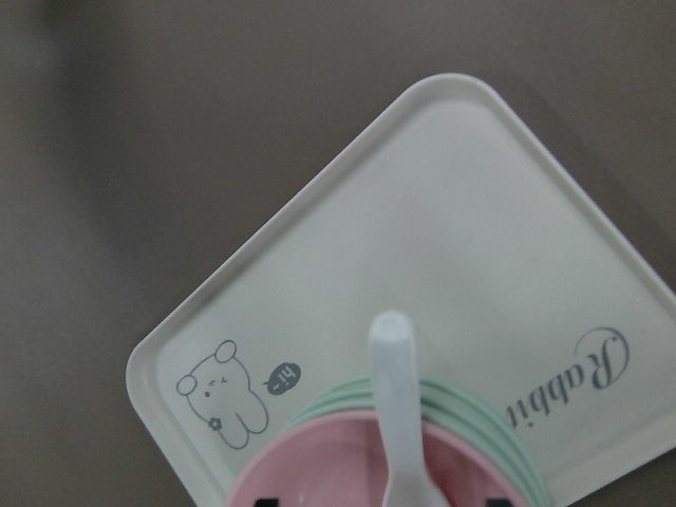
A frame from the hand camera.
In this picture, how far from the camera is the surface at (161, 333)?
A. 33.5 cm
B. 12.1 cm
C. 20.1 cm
A
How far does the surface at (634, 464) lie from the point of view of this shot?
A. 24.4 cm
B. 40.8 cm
A
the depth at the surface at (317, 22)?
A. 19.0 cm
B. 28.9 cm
B
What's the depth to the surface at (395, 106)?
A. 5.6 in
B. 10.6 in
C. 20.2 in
B
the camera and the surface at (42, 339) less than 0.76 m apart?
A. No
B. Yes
B
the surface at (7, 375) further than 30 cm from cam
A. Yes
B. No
A
